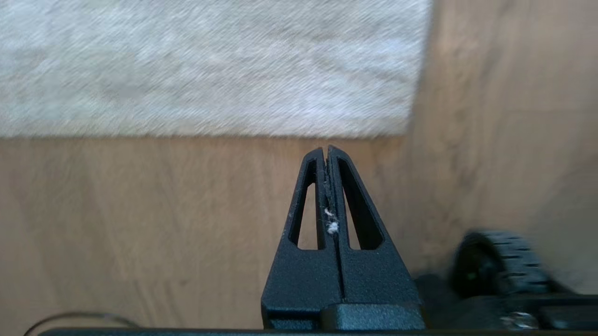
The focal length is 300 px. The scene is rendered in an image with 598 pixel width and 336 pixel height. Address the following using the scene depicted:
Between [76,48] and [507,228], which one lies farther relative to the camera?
[507,228]

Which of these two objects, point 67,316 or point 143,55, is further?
point 67,316

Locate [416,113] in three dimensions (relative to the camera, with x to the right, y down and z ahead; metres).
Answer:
(0.173, -0.087, 0.452)

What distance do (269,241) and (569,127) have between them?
0.515 m

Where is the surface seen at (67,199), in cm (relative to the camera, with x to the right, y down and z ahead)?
(-37.9, 4.6, 49.2)

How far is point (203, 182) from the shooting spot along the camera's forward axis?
483 mm

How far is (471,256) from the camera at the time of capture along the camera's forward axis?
50.6 centimetres

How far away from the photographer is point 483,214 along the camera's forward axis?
1.733 feet

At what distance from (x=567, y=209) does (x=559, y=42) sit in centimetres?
29.2

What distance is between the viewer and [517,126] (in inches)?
18.32

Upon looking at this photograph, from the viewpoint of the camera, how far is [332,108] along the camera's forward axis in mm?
425

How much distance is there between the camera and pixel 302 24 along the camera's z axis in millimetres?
390

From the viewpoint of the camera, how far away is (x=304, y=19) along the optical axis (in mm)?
388

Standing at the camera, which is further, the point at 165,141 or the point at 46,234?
the point at 46,234

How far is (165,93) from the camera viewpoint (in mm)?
416

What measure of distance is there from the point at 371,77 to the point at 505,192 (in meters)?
0.316

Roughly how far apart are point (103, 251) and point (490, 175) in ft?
2.218
